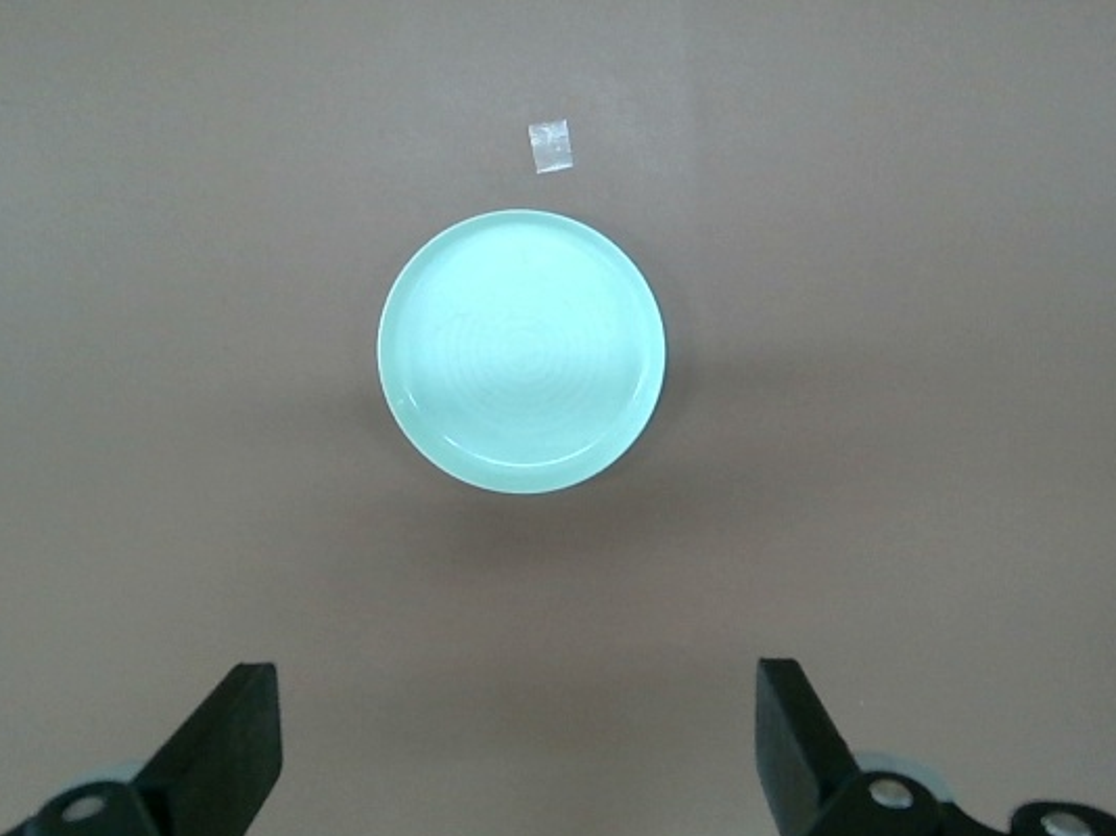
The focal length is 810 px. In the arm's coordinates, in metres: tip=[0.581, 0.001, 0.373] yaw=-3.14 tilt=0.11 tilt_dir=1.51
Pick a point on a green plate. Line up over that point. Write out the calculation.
Green plate: pixel (523, 331)
Spot straight below the gripper: (557, 352)
Offset right in the image: about -0.022 m
Offset up in the image: about 0.015 m
Image right, in the arm's axes = (cos(yaw), sin(yaw)) = (cos(-3.14), sin(-3.14)) = (-1.000, -0.002)
Image up, in the arm's axes = (-sin(yaw), cos(yaw)) = (0.002, -1.000)
Move = offset right * image right + offset up * image up = -0.022 * (-1.000, -0.002) + 0.015 * (0.002, -1.000) = (0.022, -0.015) m
Goal = tip + move = (0.581, 0.001) + (0.022, -0.015) = (0.603, -0.014) m
Distance to move = sqrt(0.022^2 + (-0.015)^2) = 0.027 m
Lined up to begin with (within 0.02 m)? 0.027 >= 0.02, so no
